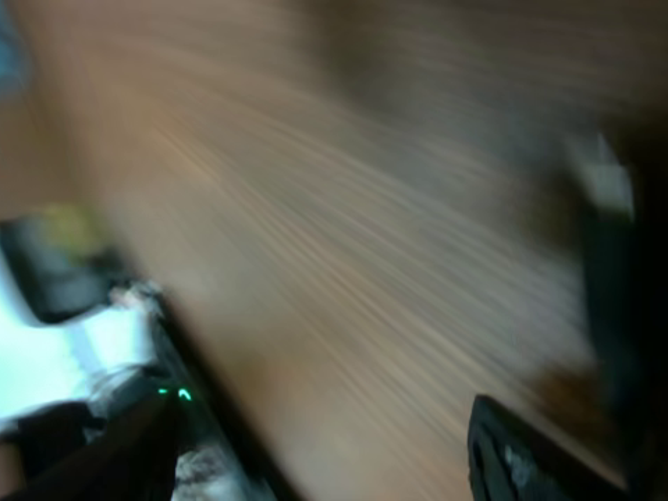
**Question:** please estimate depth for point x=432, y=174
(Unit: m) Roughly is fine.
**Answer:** It's 0.09 m away.

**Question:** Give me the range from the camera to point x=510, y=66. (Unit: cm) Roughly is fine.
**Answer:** 7 cm.

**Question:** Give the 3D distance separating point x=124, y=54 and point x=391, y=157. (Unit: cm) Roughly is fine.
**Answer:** approx 23 cm

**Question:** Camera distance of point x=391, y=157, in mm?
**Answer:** It's about 102 mm away.

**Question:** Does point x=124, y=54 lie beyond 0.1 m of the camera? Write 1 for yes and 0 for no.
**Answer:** 1

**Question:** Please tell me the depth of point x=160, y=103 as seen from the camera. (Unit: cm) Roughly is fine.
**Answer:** It's about 23 cm away.

